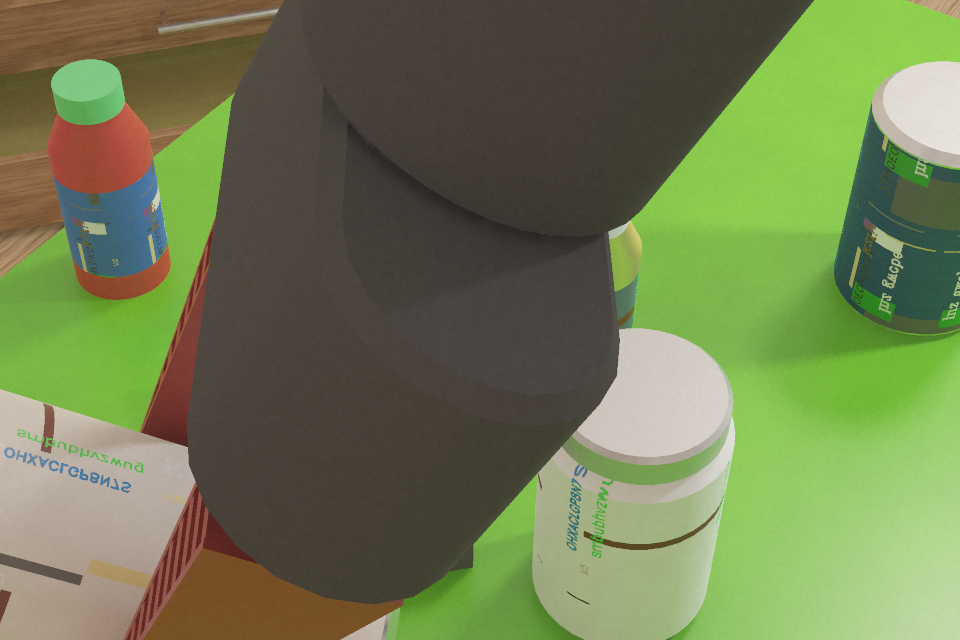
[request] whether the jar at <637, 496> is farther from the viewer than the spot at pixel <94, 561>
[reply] Yes
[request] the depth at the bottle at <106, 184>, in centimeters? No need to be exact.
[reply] 73 centimeters
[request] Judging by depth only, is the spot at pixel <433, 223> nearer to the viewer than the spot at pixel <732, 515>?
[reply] Yes
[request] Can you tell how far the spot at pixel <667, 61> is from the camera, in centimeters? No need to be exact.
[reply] 24 centimeters
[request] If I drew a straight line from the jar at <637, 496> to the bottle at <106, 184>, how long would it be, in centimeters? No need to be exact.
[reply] 30 centimeters
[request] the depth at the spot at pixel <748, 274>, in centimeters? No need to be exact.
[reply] 80 centimeters
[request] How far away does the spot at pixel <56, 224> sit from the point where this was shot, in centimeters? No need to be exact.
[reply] 177 centimeters
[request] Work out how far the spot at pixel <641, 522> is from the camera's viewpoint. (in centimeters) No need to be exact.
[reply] 58 centimeters
